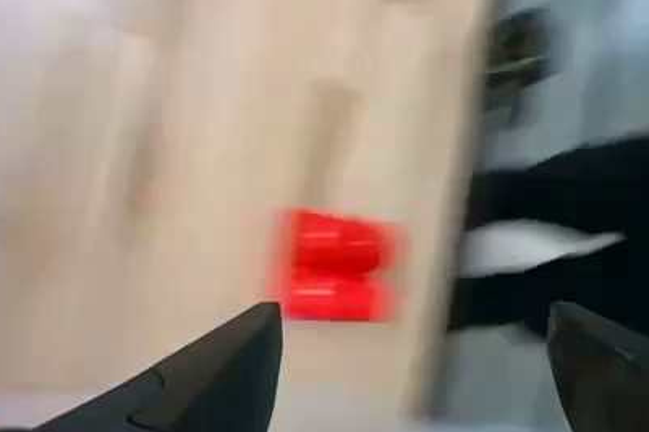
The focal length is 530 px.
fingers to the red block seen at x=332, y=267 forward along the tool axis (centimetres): 17.5
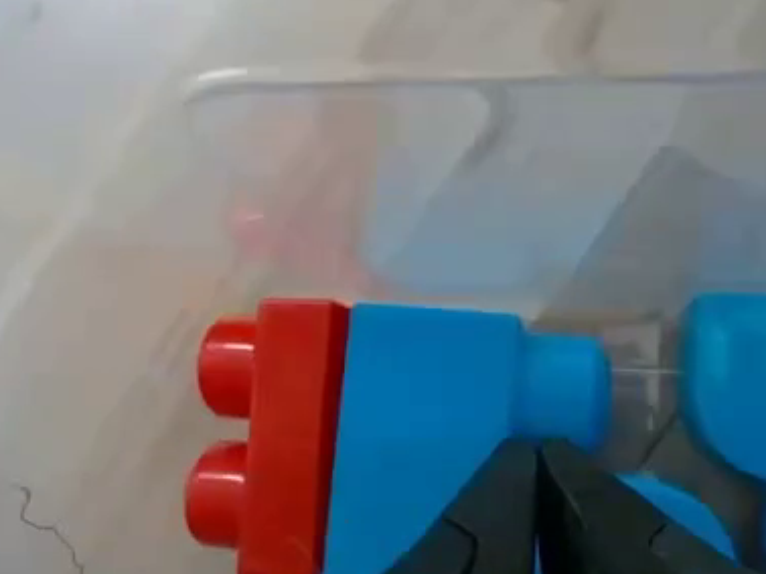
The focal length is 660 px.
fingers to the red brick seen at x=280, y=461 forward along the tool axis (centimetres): 2.4
